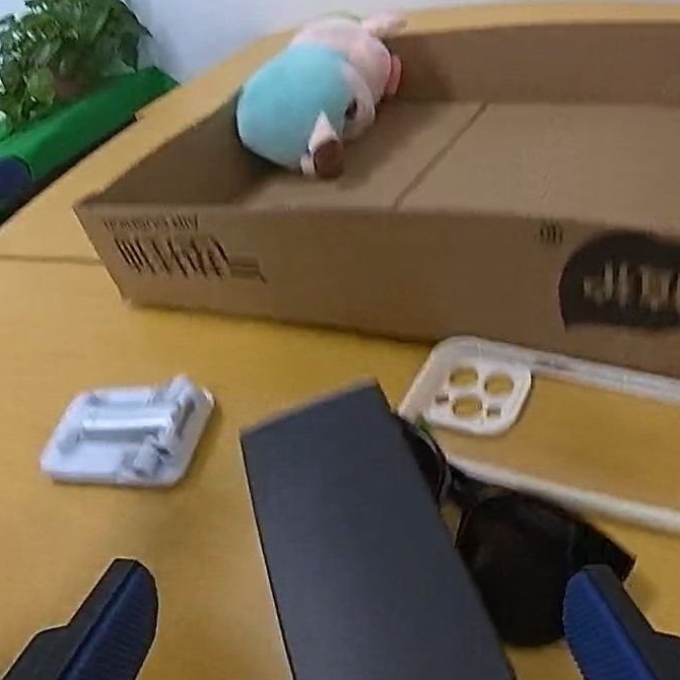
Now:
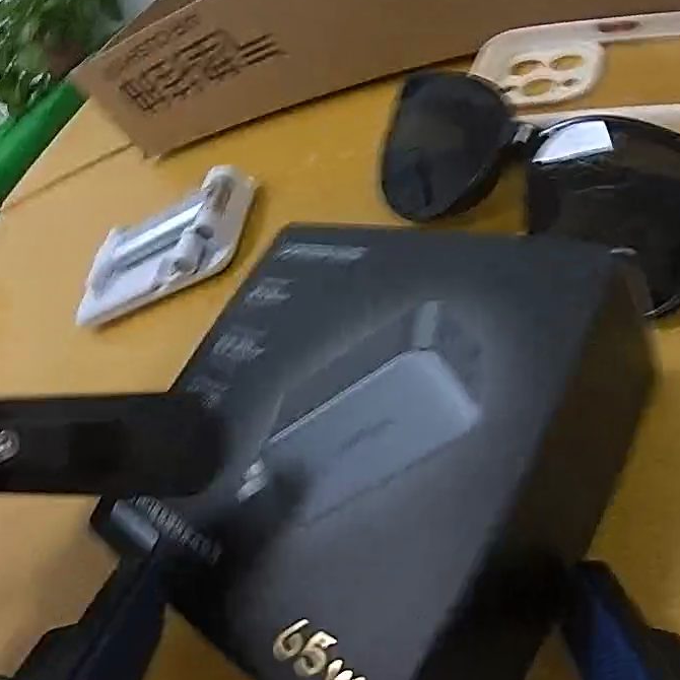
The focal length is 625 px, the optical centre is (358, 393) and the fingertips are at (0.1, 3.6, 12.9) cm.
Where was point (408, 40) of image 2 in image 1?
[376, 313]
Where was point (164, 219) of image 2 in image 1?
[130, 409]
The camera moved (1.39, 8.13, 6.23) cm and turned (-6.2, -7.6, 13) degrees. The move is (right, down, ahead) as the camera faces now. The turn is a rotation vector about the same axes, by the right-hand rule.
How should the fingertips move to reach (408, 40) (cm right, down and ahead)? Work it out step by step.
Match in image 1: (376, 313)
Lens distortion: too large to triangulate
Estimated depth ~ 25.9 cm
Right of the camera ~ 2.4 cm
Down from the camera ~ -16.6 cm
From the fingertips = (right, down, depth) - fingertips = (2.4, -16.6, 25.9) - (0.1, 3.6, 12.9) = (2.3, -20.2, 13.0) cm
If I closed now, would that point be between the fingertips? no
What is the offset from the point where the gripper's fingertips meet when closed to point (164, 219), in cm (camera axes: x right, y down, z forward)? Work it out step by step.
Match in image 1: (130, 409)
Lens distortion: too large to triangulate
Estimated depth ~ 27.7 cm
Right of the camera ~ -9.1 cm
Down from the camera ~ -8.2 cm
From the fingertips = (right, down, depth) - fingertips = (-9.1, -8.2, 27.7) - (0.1, 3.6, 12.9) = (-9.2, -11.8, 14.8) cm
If I closed now, would that point be between the fingertips? no
